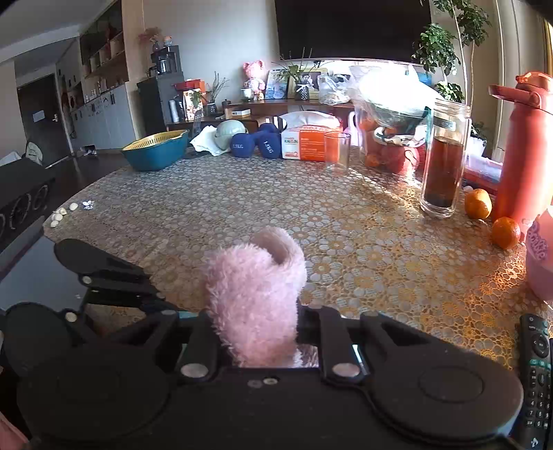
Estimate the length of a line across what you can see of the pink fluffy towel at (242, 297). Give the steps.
Real span ≈ 3.0 cm
Edges: (208, 297), (297, 297)
Span in pixels = 297 - 208 = 89 px
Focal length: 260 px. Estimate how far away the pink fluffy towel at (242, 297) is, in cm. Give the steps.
Distance = focal length · real span / span in pixels = 260 · 3.0 / 89 = 8.8 cm
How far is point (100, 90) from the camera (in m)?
2.782
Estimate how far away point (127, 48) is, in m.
2.088
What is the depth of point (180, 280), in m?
0.274
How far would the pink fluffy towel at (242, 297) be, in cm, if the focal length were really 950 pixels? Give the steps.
Distance = focal length · real span / span in pixels = 950 · 3.0 / 89 = 32.0 cm
